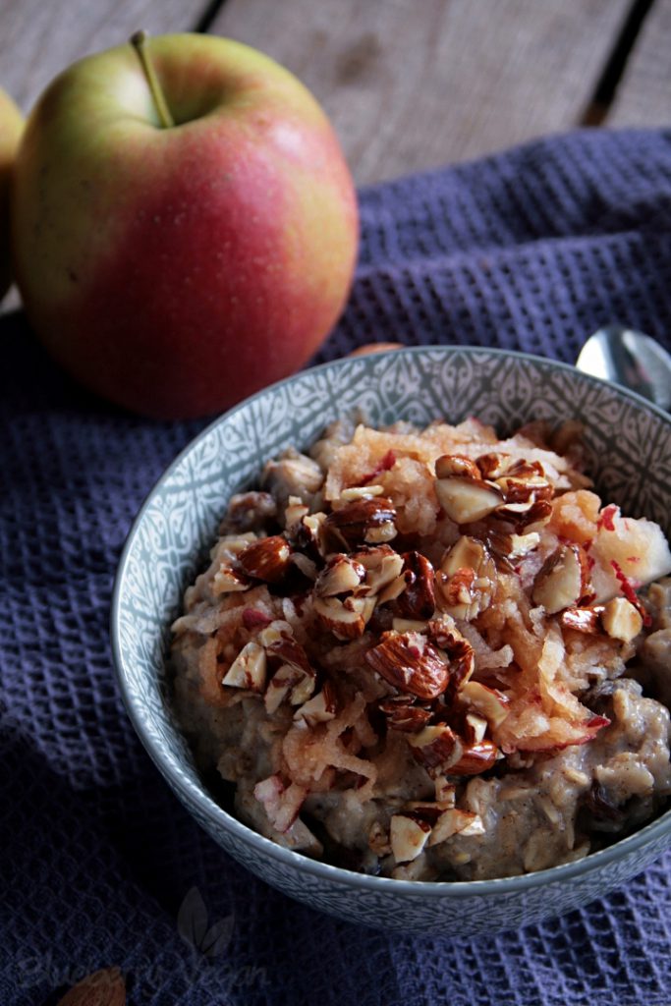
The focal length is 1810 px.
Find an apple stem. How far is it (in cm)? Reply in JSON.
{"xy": [152, 79], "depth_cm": 37.9}
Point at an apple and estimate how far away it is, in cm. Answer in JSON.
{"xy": [181, 223], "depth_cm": 37.0}
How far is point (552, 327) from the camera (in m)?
0.405
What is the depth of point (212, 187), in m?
0.370
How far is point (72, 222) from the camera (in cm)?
37.5
